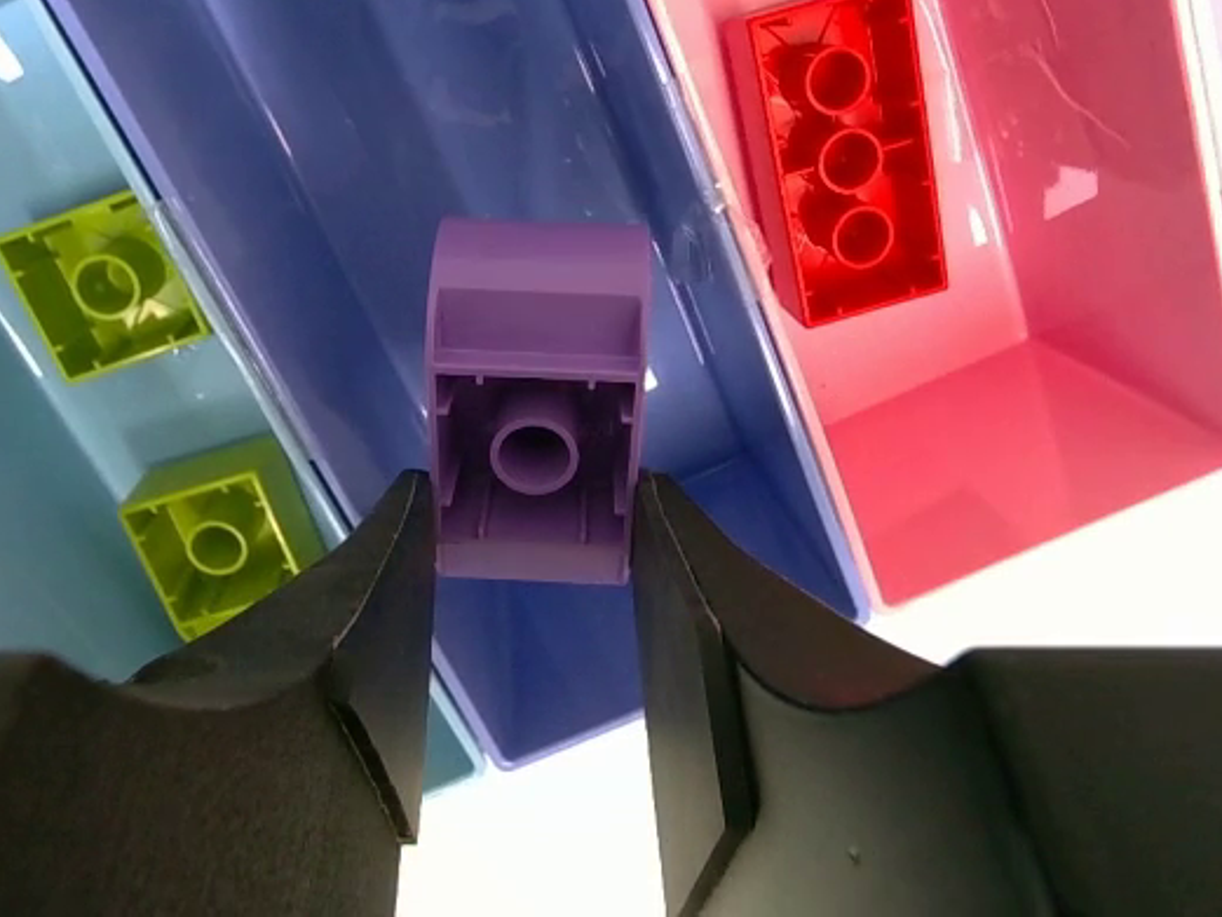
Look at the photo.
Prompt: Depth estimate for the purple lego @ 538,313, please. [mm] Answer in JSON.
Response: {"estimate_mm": 129}

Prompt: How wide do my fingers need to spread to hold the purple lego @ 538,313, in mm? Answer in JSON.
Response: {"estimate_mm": 30}

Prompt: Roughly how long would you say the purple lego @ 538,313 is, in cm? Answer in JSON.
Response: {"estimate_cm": 5.6}

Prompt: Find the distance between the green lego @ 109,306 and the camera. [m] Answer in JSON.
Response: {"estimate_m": 0.182}

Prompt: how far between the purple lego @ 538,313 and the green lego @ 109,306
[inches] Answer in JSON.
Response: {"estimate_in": 4.0}

